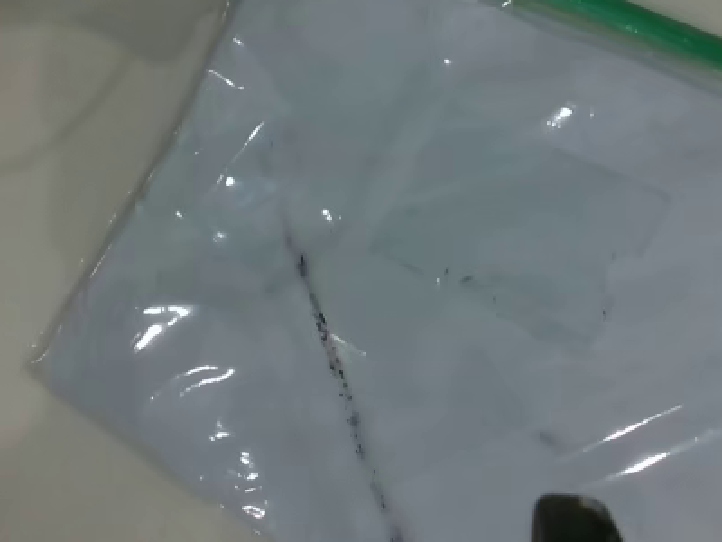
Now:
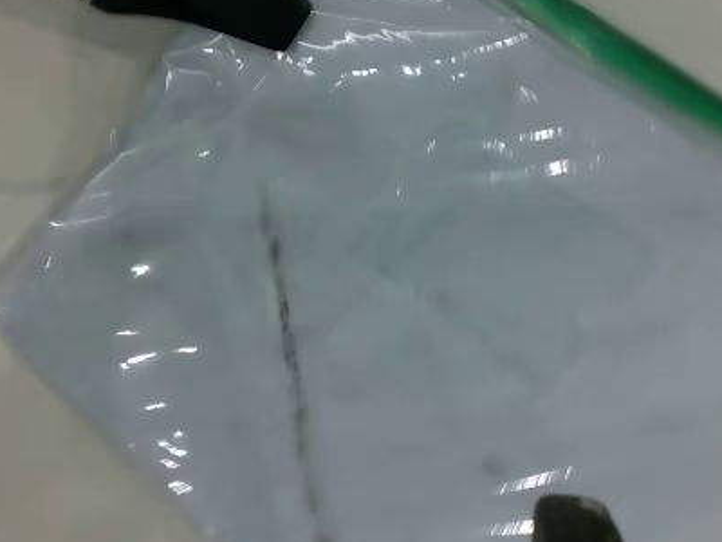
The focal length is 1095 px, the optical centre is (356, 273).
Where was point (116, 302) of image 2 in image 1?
[161, 343]
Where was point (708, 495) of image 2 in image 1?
out of view
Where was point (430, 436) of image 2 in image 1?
[482, 417]
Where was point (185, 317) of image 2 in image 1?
[228, 345]
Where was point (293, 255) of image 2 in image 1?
[320, 267]
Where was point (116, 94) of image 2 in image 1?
[127, 146]
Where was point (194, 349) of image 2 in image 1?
[240, 374]
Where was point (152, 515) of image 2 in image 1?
[232, 541]
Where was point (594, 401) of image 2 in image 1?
[636, 355]
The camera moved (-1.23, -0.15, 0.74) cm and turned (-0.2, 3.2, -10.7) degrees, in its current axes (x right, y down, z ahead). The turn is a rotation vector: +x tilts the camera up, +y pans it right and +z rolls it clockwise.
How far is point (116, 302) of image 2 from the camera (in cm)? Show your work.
Match in image 1: (161, 343)
Lens distortion: small
Without the rotation = (161, 343) rotated by (0.2, -3.2, 10.7) degrees = (88, 296)
Disparity in x = 88 - 116 = -28 px
Pixels from centre = 88 - 356 = -268 px
Depth = (focal length * move right - pixels from centre * move ahead) / disparity = (1095 * (-1.23) - (-268) * 0.74) / (-28) = (-1346.85 - (-198.32)) / (-28) = -1148.53 / (-28) = 41.0 cm
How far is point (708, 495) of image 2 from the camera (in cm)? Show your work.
Match in image 1: out of view, so can't triangulate
Depth ≈ 33.0 cm
